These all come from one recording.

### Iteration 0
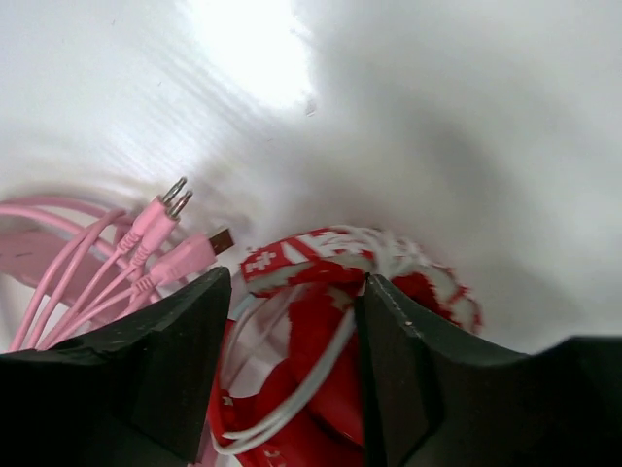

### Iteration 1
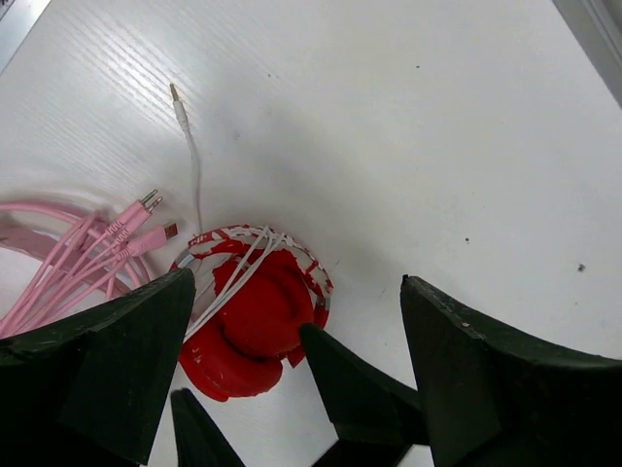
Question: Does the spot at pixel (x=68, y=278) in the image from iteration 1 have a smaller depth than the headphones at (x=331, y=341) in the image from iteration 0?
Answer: Nope.

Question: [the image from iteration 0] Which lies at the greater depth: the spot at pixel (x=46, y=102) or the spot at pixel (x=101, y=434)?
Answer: The spot at pixel (x=46, y=102).

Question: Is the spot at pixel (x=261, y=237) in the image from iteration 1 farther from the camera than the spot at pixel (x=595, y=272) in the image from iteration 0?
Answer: Yep.

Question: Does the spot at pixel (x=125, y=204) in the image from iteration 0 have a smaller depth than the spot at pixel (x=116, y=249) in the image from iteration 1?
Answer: Yep.

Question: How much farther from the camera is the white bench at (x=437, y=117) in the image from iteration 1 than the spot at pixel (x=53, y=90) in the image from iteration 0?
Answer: 6.6 in.

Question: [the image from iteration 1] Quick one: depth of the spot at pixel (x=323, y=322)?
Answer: 13.7 in.

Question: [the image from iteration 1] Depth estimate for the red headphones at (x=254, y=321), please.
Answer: 11.9 in.

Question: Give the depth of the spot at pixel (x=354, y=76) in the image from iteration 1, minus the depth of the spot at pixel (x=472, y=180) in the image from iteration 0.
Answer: 5.3 in.

